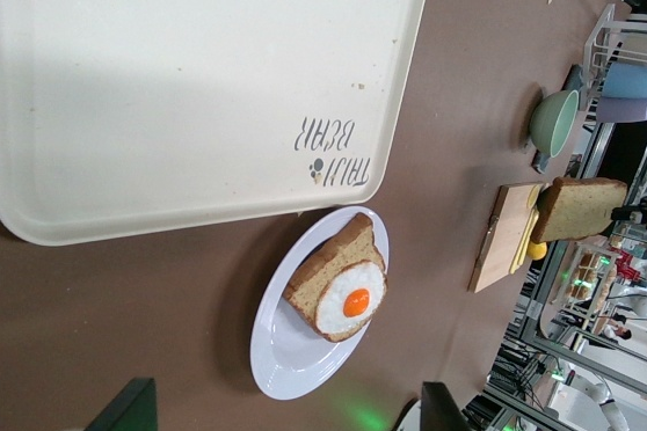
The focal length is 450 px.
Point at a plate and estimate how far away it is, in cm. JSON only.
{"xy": [292, 359], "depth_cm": 47.8}
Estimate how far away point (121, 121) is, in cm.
27.1
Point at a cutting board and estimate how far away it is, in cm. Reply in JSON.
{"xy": [516, 199], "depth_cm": 96.0}
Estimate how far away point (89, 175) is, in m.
0.268
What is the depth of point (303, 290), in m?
0.433
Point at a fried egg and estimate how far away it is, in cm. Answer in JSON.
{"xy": [351, 298], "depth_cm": 47.6}
